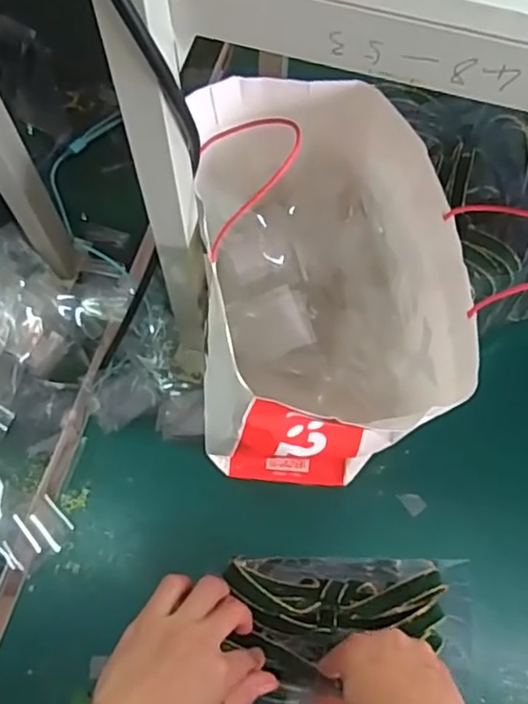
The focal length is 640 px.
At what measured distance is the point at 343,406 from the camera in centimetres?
67.5

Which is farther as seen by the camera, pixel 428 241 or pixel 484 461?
pixel 484 461

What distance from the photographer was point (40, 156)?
85.6 cm

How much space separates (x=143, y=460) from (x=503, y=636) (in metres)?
0.414

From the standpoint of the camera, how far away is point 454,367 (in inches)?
22.30

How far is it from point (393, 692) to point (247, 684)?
0.121 metres

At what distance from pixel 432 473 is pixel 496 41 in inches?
18.51

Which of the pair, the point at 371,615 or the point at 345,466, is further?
the point at 345,466

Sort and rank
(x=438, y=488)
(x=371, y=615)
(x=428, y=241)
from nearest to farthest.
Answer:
(x=371, y=615) < (x=428, y=241) < (x=438, y=488)

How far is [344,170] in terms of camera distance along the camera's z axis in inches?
29.16

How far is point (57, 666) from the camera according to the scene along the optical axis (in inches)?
24.13

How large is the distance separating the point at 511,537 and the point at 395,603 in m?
0.236

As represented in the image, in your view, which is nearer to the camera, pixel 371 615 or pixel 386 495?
pixel 371 615

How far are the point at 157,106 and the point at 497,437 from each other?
51.0cm

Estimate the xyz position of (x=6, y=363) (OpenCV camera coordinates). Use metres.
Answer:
(-0.267, 0.013, 0.677)

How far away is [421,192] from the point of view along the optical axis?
59.3cm

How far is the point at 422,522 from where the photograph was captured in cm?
67.9

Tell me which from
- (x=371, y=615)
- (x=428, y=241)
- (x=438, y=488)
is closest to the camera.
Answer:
(x=371, y=615)

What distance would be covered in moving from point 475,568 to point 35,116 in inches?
29.66

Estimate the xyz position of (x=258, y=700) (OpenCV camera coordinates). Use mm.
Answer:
(-3, 248, 449)

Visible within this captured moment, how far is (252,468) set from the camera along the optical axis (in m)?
0.694

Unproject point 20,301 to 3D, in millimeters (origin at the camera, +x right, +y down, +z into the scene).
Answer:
(-271, -55, 728)

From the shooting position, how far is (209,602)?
17.69 inches
